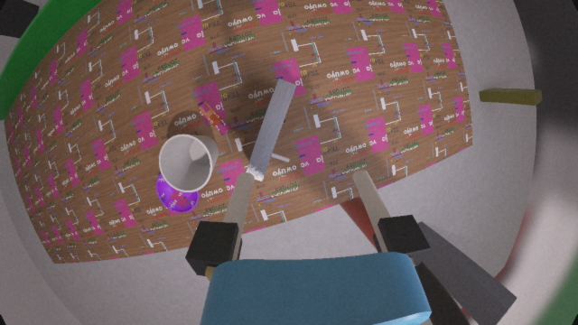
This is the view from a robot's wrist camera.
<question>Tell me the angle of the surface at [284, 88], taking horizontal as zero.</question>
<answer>About 0°</answer>
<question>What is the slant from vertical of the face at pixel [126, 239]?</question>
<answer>About 90°</answer>
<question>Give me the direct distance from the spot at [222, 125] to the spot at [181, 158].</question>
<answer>About 9.7 centimeters</answer>
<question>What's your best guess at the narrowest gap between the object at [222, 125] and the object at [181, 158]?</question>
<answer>About 2.0 centimeters</answer>
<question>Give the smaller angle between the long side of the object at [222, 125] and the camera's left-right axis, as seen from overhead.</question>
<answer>About 49°</answer>
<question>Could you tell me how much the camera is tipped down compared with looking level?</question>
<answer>About 75°</answer>
